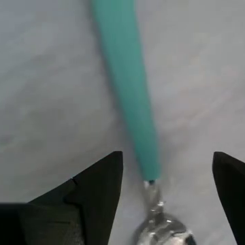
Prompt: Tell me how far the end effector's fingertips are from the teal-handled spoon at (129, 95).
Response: 3.8 cm.

